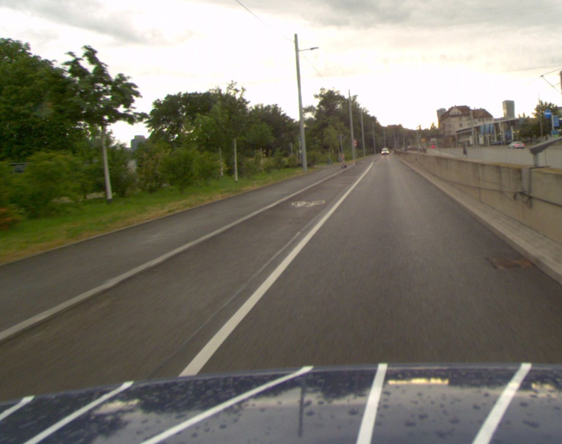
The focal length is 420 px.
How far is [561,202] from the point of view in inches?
189

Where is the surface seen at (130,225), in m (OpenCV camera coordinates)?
(-3.44, -0.01, 11.75)

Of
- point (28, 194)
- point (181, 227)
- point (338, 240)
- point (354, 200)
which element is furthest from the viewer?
point (354, 200)

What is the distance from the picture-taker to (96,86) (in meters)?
15.9

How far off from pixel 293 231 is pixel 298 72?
26.5 metres

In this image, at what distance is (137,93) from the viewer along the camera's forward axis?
15374 mm

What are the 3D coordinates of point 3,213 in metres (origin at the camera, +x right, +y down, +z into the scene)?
(-5.79, -0.32, 11.14)

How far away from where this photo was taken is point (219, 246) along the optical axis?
332 inches

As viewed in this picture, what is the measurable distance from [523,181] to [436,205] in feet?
16.6

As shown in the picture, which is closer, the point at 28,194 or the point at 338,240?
the point at 338,240

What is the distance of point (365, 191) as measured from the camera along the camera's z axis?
16.4 meters

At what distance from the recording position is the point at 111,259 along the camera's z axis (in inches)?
320

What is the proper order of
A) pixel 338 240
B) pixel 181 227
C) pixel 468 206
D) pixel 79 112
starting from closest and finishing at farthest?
pixel 338 240
pixel 468 206
pixel 181 227
pixel 79 112

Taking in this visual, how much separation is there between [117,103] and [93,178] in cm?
618

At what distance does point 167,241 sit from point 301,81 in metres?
26.6

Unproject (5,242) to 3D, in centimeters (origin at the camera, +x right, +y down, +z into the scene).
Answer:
(-542, 28, 1063)

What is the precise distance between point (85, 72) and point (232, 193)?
6.65 meters

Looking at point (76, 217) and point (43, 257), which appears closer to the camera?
point (43, 257)

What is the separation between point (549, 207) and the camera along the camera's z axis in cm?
524

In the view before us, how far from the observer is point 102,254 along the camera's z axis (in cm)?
858

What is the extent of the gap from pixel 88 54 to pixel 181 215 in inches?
297

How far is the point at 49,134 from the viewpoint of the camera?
48648mm
